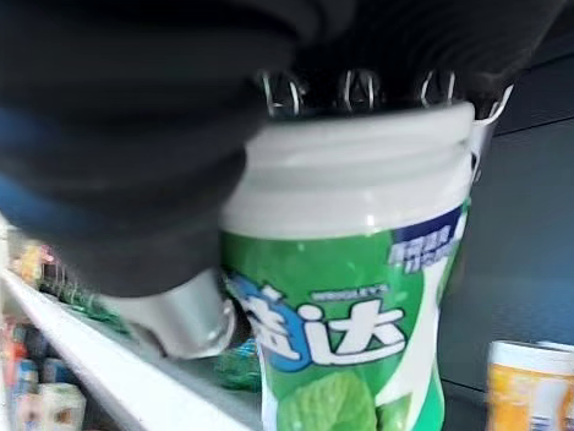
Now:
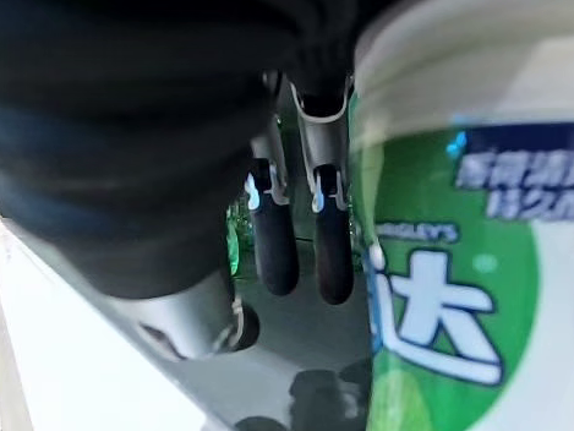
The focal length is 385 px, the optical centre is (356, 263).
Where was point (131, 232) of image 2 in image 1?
on the gripper
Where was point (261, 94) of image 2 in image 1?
on the gripper
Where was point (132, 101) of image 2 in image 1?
on the gripper
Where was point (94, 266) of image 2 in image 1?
on the gripper
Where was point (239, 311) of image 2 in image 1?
on the gripper
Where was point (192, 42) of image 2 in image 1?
on the gripper
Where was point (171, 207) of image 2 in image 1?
on the gripper
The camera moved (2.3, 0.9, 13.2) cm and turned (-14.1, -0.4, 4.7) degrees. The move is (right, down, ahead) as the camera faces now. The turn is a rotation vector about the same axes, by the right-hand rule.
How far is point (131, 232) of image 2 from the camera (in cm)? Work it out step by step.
Same point in image 1: it moves with the camera, so can't triangulate
Depth ≈ 6.4 cm
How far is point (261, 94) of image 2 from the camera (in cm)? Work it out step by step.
Same point in image 1: it moves with the camera, so can't triangulate
Depth ≈ 6.0 cm
